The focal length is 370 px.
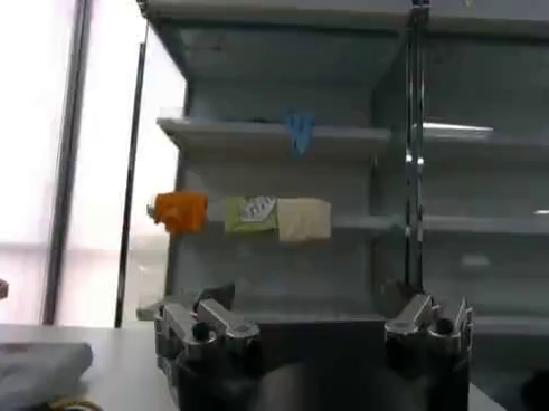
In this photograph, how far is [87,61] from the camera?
2.121 metres

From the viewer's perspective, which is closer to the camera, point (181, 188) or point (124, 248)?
point (124, 248)

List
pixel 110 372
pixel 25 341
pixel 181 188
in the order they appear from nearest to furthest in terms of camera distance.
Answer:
pixel 110 372
pixel 25 341
pixel 181 188

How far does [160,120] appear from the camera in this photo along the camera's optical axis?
146.9cm

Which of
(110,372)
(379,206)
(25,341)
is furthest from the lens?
(379,206)

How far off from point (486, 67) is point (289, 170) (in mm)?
962

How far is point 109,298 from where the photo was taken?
1949 millimetres

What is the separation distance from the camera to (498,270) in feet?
5.325

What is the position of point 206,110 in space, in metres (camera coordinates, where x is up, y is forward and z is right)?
(0.462, 1.833, -0.327)

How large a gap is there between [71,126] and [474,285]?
87.03 inches

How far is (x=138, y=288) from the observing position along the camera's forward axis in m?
1.787

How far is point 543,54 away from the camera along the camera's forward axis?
1397mm

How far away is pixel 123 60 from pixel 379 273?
5.772 feet

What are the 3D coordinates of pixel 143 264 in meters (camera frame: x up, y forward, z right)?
(-0.275, 1.771, -0.607)

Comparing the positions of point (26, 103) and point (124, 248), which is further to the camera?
point (26, 103)

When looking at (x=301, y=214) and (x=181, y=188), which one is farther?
(x=181, y=188)

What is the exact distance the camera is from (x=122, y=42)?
2.112m

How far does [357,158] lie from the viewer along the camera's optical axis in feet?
5.483

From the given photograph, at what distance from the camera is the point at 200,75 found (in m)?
1.800

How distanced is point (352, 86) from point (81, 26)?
5.041ft

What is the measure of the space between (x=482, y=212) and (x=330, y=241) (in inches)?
28.88

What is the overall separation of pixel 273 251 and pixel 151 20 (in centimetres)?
104.2

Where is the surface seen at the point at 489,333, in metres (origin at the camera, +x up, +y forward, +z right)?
(-0.469, 1.284, 0.787)
